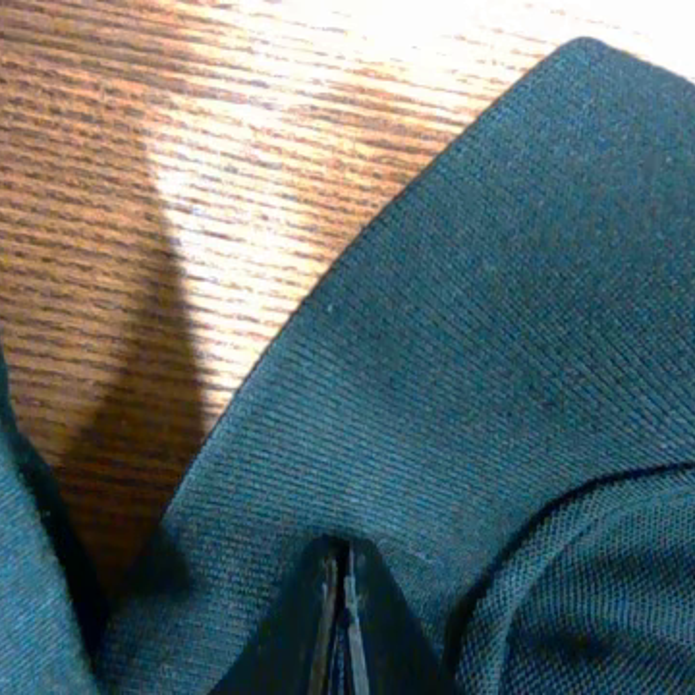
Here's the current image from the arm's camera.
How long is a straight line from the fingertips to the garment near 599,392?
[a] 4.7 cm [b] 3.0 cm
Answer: a
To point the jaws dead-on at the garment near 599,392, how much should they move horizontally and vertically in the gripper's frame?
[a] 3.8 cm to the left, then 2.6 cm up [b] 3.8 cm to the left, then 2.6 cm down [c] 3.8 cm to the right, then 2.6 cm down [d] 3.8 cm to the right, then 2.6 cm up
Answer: d
